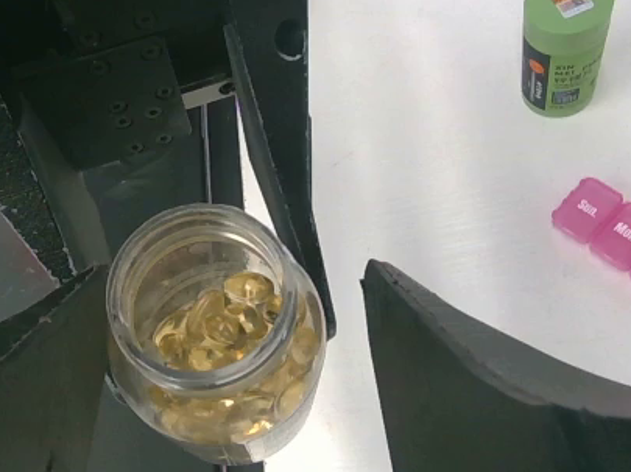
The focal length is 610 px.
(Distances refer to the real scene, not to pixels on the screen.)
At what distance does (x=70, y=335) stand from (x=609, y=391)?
8.5 centimetres

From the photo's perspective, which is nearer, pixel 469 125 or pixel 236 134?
pixel 469 125

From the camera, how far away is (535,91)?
1.460 feet

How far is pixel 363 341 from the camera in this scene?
451mm

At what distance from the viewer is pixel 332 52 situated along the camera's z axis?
1.769ft

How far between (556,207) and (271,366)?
12.97 inches

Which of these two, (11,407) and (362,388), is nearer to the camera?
(11,407)

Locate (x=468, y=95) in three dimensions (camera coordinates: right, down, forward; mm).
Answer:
(119, -111, 490)

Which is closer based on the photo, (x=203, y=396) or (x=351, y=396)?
(x=203, y=396)

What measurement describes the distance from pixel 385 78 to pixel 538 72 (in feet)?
0.436

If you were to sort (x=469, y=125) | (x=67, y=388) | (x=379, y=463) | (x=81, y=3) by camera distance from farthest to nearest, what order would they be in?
(x=469, y=125) → (x=379, y=463) → (x=81, y=3) → (x=67, y=388)

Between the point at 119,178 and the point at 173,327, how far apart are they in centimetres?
42.9

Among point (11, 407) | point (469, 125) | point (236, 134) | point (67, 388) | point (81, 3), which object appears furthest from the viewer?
point (236, 134)

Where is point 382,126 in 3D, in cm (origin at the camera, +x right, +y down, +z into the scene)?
(5.3, -8.9, 50.1)

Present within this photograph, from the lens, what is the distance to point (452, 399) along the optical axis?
9.2cm

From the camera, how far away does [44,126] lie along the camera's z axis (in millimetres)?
162

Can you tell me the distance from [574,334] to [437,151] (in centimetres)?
16.1

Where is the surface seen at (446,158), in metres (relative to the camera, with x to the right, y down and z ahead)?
(0.099, -0.060, 0.478)

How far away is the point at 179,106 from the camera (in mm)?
182

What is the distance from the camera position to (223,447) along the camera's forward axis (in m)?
0.158

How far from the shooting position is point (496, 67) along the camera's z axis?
490 mm

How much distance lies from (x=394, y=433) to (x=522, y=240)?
0.344 meters

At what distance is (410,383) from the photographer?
113mm
